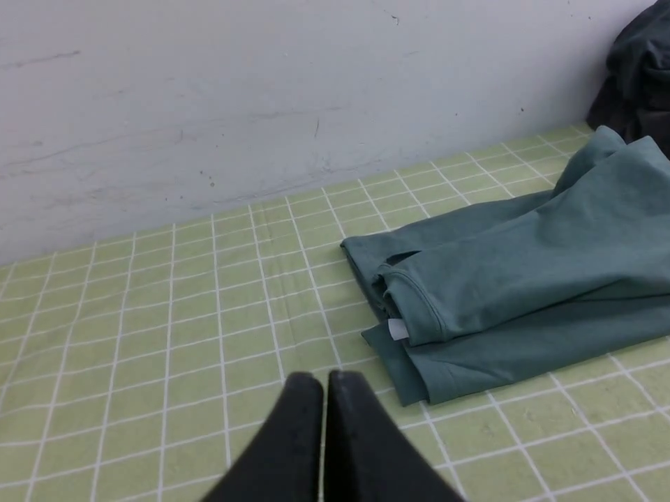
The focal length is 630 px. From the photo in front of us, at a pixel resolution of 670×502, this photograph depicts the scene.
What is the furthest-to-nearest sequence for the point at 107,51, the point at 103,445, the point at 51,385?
the point at 107,51 > the point at 51,385 > the point at 103,445

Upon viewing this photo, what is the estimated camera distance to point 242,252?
2.294ft

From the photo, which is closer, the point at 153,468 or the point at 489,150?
the point at 153,468

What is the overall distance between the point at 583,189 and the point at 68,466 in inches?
19.32

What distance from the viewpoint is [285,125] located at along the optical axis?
2.518 feet

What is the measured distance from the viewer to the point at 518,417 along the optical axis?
1.436 ft

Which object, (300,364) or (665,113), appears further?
(665,113)

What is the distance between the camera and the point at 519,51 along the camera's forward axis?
0.778 meters

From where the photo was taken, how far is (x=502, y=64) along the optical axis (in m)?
0.783

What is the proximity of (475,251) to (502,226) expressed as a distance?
0.160 feet

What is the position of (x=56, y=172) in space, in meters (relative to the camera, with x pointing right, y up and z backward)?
(-0.330, 0.093, -0.737)

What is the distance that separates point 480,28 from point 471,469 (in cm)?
53.6

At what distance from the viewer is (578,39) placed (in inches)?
30.91

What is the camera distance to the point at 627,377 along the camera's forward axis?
45.6 cm

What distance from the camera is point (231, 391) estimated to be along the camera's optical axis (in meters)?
0.504

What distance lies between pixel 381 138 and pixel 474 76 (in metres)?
0.134

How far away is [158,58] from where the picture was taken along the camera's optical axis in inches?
27.26

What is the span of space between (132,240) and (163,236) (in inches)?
1.58

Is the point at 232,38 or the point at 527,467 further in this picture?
the point at 232,38

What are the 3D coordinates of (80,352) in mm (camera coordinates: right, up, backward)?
(-237, -95, -580)

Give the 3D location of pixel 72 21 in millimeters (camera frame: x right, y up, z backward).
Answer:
(-274, 240, -654)

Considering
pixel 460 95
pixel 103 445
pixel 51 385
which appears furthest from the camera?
pixel 460 95

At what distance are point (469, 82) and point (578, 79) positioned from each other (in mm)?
145
